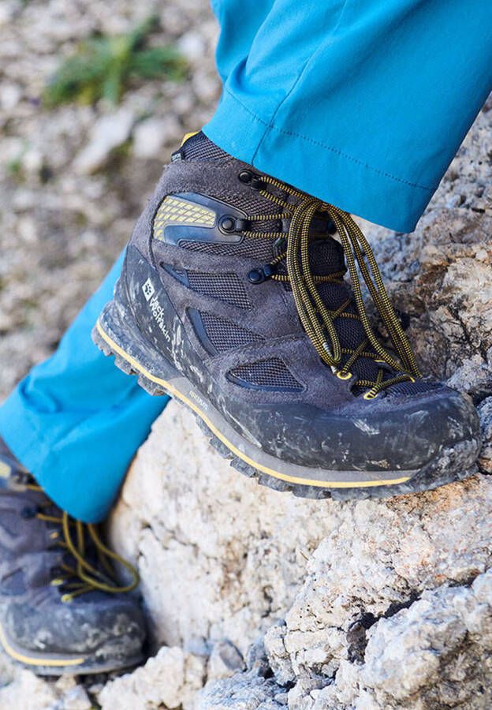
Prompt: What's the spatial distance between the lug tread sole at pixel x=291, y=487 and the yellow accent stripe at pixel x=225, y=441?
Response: I get 2.7 inches.

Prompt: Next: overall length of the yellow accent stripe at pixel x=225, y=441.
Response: I make the yellow accent stripe at pixel x=225, y=441 about 10.0 inches.

